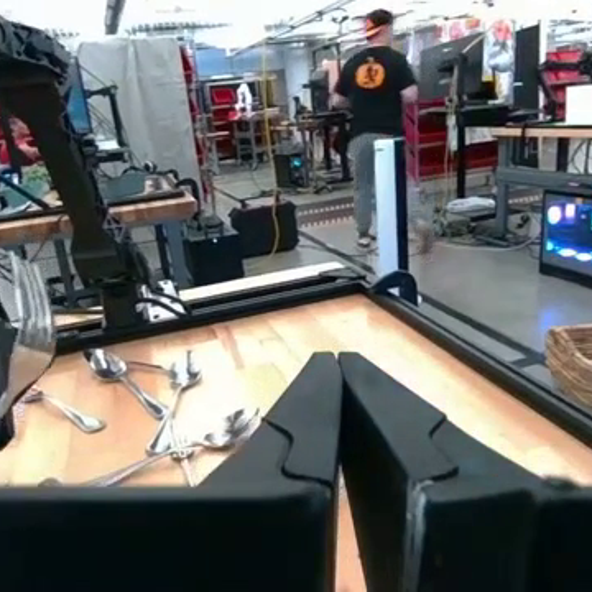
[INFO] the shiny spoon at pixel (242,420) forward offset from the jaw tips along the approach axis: 34.1 cm
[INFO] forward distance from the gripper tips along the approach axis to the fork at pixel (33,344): 21.1 cm
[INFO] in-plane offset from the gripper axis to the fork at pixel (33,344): 17.1 cm left, 9.5 cm down
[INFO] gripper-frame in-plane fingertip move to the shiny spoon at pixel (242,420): 5.2 cm left, 23.8 cm down
